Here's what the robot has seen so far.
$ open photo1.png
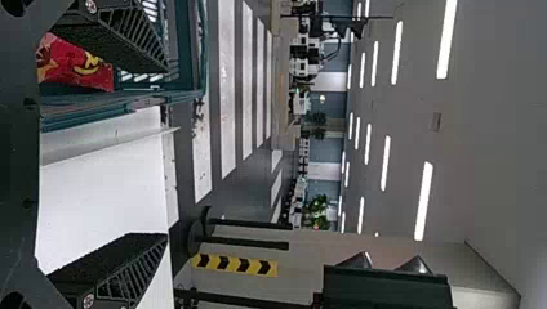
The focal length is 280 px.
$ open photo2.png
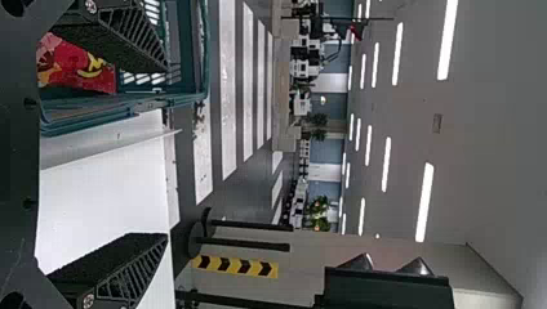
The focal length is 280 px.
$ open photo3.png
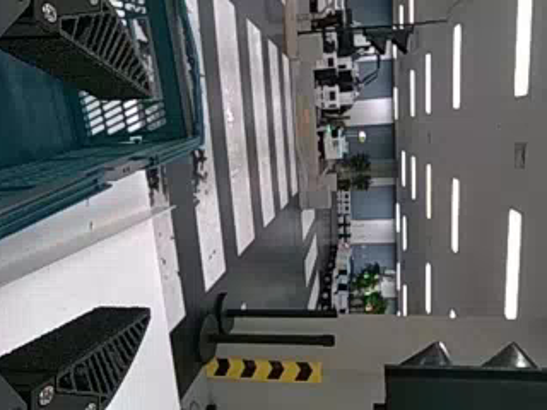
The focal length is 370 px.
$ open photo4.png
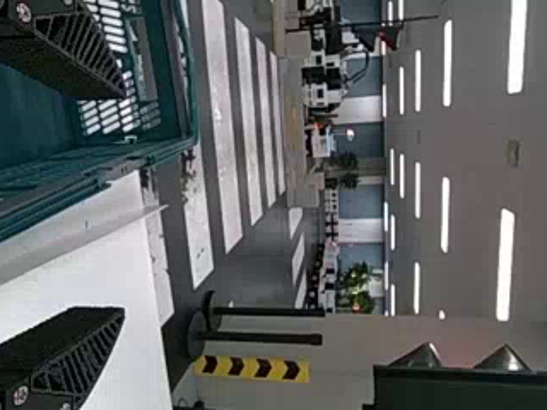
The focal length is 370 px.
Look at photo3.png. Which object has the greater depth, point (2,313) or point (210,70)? point (210,70)
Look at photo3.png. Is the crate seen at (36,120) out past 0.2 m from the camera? Yes
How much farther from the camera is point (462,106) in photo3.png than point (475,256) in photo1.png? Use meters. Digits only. 2.83
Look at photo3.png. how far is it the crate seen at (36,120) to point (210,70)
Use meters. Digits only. 2.59
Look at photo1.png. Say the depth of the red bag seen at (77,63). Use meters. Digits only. 0.33
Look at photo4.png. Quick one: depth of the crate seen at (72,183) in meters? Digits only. 0.25
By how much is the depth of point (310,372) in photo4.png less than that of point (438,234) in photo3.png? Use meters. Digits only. 4.93
